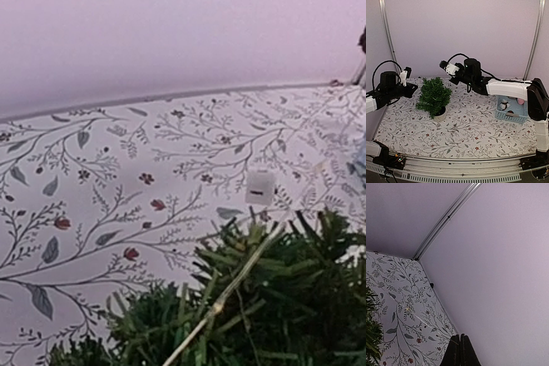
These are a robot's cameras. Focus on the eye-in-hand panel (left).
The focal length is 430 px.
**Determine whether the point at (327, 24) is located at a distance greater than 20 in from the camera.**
Yes.

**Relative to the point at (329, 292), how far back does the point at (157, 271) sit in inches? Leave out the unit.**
9.7

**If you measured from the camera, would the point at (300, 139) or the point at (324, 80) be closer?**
point at (300, 139)

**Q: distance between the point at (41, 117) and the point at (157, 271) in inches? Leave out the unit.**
9.9

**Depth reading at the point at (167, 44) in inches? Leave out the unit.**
22.9

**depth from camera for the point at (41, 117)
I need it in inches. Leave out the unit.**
20.1

